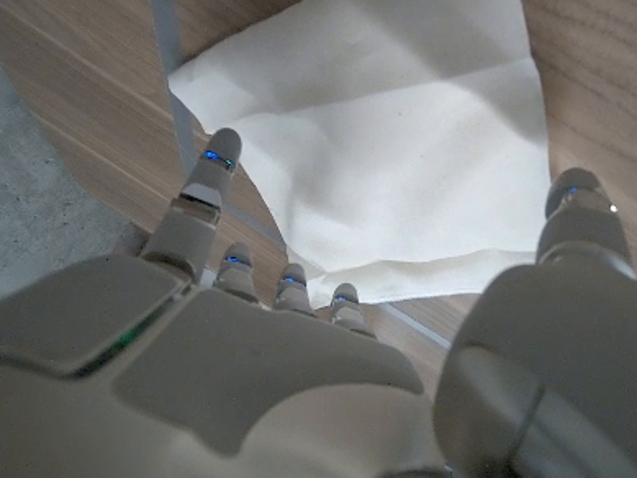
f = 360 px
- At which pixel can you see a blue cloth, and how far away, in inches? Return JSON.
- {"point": null, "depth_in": null}
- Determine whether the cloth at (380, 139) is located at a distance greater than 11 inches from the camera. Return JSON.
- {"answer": false}
